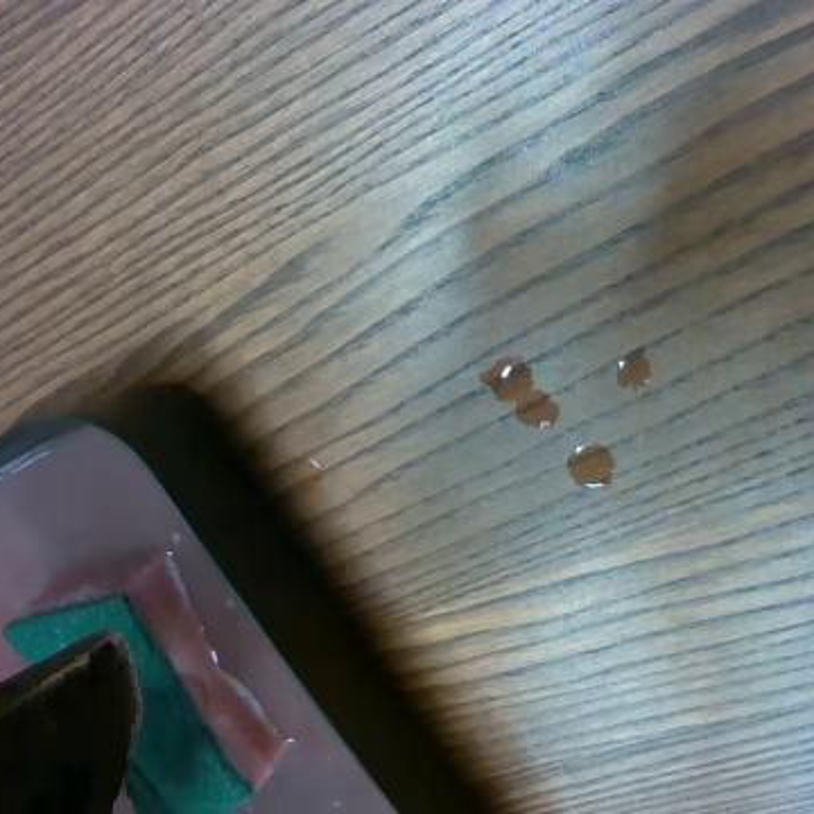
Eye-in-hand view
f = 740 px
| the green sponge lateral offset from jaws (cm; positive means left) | +10.3 |
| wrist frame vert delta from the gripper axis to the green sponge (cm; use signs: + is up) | -15.1 |
